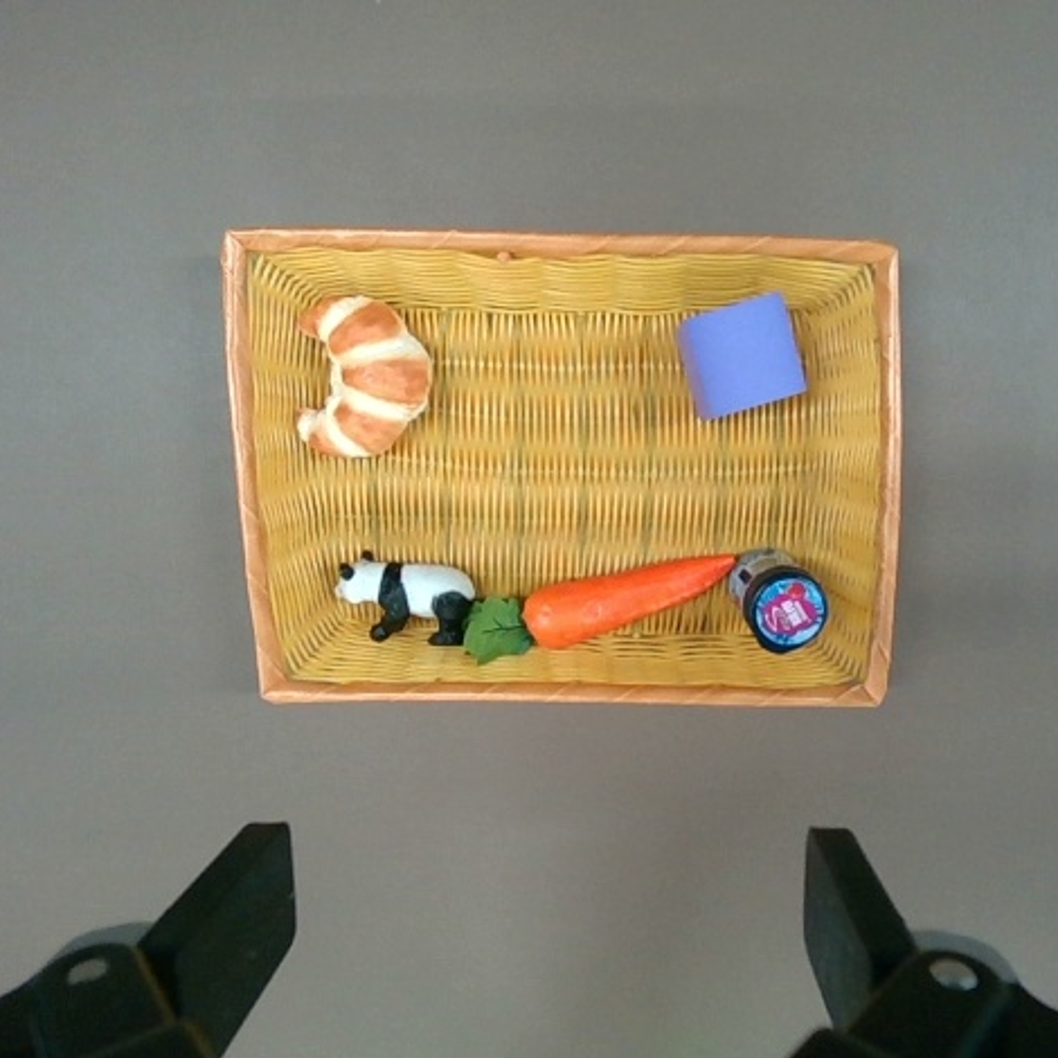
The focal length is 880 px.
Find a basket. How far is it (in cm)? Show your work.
Position in the image: (559, 460)
Edge pixels: (238, 465), (898, 469)
Size in pixels = √((898 - 238)² + (469 - 465)²) = 660 px
Physical size ≈ 39.6 cm
Depth = focal length × physical size / size in pixels = 880 × 39.6 / 660 = 52.8 cm
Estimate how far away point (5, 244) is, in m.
0.56
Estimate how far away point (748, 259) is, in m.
0.51
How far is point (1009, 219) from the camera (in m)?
0.57
